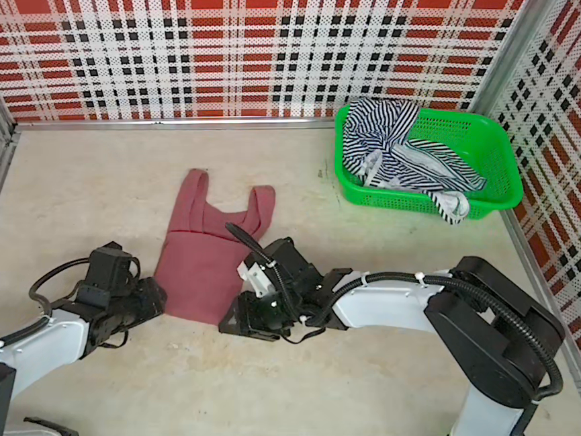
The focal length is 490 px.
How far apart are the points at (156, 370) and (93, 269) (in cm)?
25.4
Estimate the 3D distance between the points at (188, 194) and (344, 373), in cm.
47.7
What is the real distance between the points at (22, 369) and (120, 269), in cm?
24.4
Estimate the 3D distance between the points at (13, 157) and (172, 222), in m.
0.439
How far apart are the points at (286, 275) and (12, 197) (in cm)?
68.1
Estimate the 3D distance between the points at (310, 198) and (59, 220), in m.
0.551
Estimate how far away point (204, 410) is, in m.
0.812
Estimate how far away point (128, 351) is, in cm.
87.9
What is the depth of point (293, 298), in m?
0.734
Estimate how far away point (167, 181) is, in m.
1.123
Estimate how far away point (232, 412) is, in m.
0.813
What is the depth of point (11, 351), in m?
0.505
